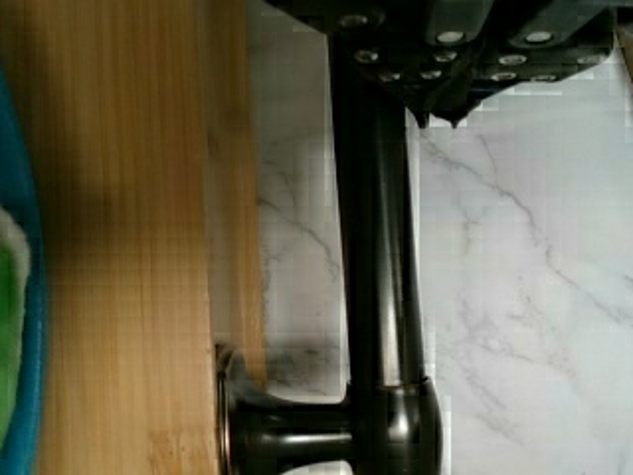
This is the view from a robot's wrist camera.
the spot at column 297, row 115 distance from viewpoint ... 248 mm
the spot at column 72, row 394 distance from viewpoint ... 129 mm
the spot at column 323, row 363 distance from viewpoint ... 245 mm
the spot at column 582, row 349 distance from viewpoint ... 242 mm
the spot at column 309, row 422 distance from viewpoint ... 147 mm
